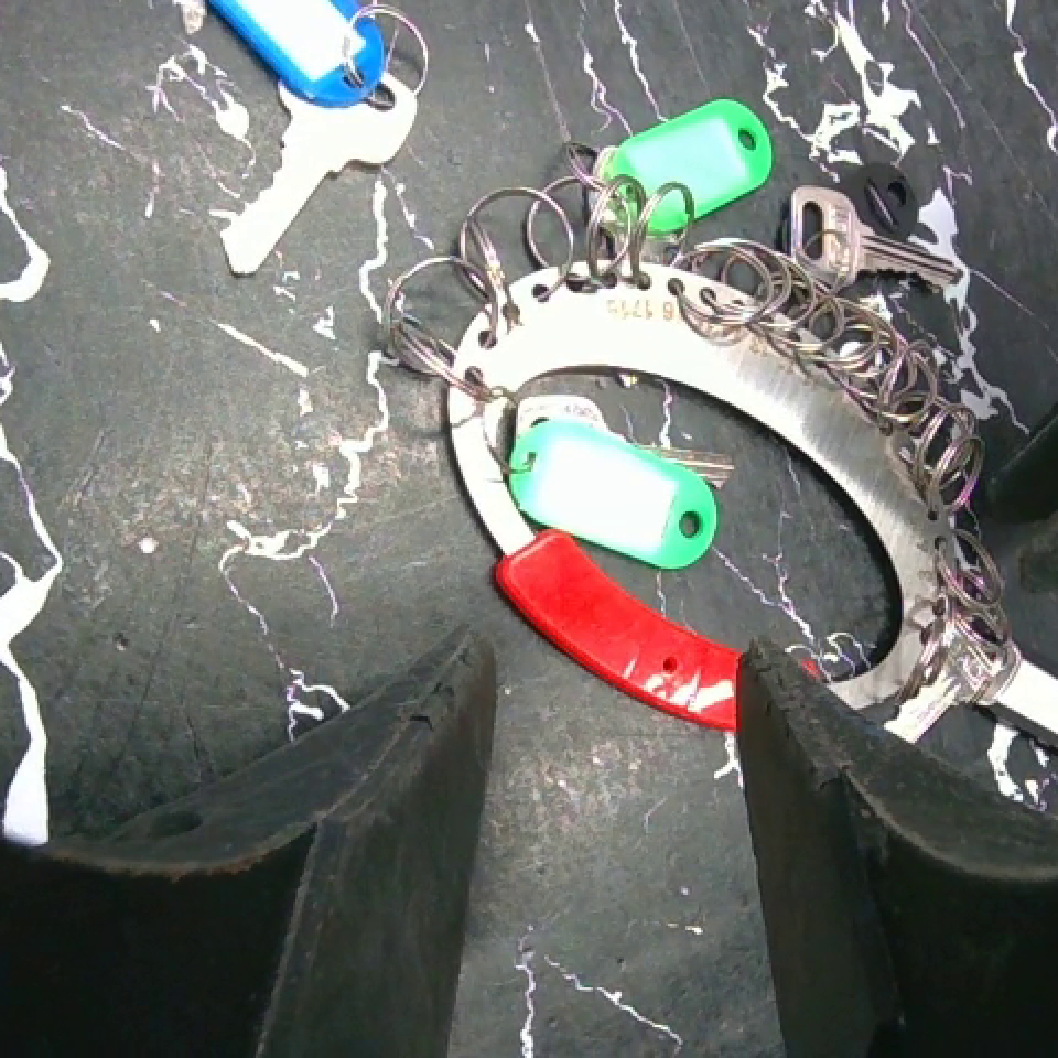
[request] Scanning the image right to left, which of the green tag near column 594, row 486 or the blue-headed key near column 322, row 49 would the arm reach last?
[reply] the blue-headed key
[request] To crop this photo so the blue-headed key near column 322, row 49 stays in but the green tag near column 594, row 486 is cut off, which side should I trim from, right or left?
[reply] right
